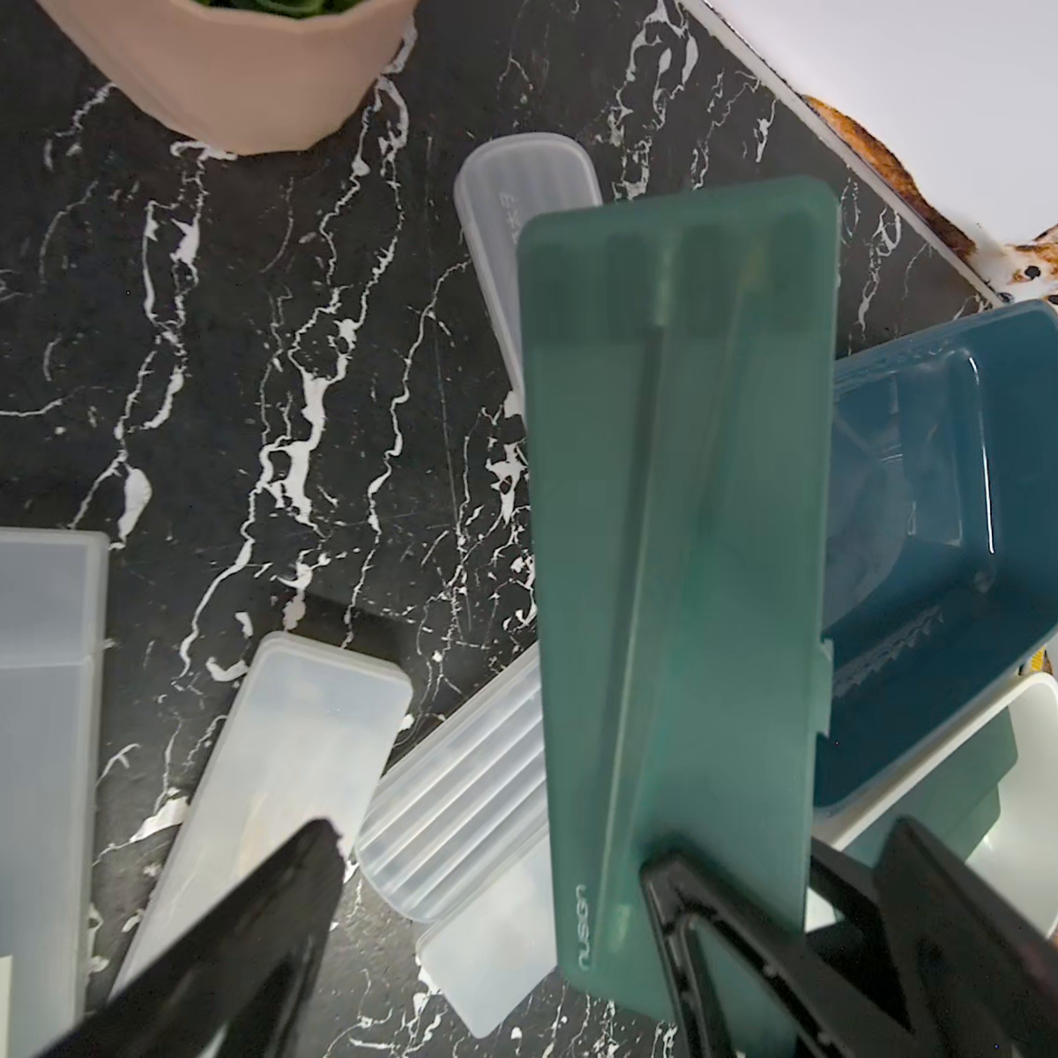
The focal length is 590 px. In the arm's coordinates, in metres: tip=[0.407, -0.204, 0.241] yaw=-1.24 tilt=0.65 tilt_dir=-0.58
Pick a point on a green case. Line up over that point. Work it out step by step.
Green case: at (677, 295)
Where the gripper would land: (374, 588)
Offset right in the picture: about 0.023 m
Offset up in the picture: about 0.087 m
Picture right, in the arm's axes = (cos(yaw), sin(yaw)) = (cos(-1.24), sin(-1.24)) = (0.325, -0.946)
Picture up, in the arm's axes = (-sin(yaw), cos(yaw)) = (0.946, 0.325)
Move = offset right * picture right + offset up * picture up = 0.023 * (0.325, -0.946) + 0.087 * (0.946, 0.325) = (0.090, 0.007) m
Target = tip + move = (0.407, -0.204) + (0.090, 0.007) = (0.497, -0.197) m
Length of the move = sqrt(0.090^2 + 0.007^2) = 0.090 m
Lined up to begin with (within 0.02 m)? 0.090 >= 0.02, so no
